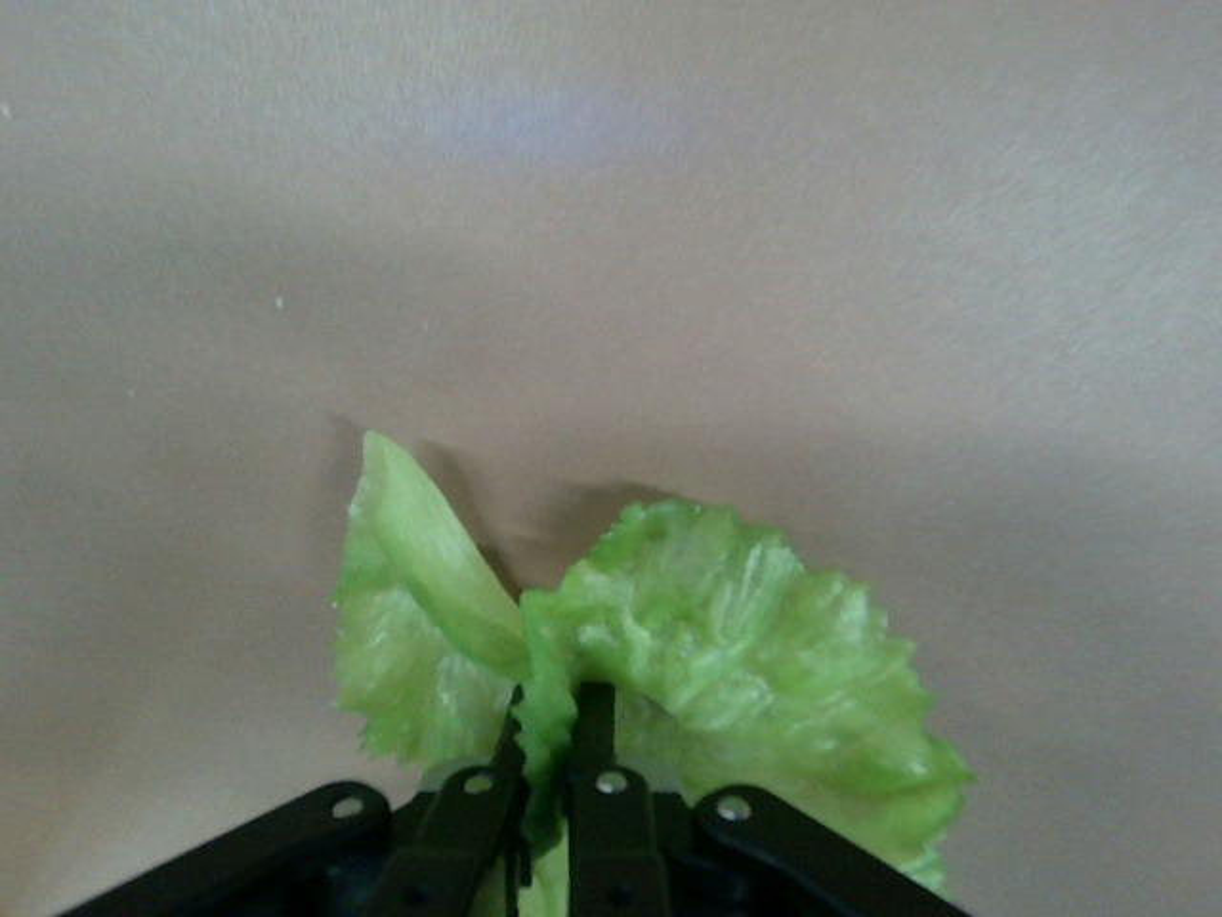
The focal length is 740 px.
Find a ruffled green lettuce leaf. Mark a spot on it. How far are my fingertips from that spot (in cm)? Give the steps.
Where the fingertips would meet: pixel (567, 730), depth ≈ 16.4 cm
Ruffled green lettuce leaf: pixel (726, 640), depth ≈ 15.1 cm
Forward = object depth − fingertip depth = 15.1 − 16.4 = -1.3 cm
Right of the fingertips ≈ 3.3 cm
Down from the fingertips ≈ -2.3 cm
Distance = √(forward² + right² + down²) = √((-1.3)² + 3.3² + (-2.3)²) = 4.2 cm
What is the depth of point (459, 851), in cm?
9.7
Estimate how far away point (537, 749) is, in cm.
13.6
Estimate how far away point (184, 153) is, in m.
0.142
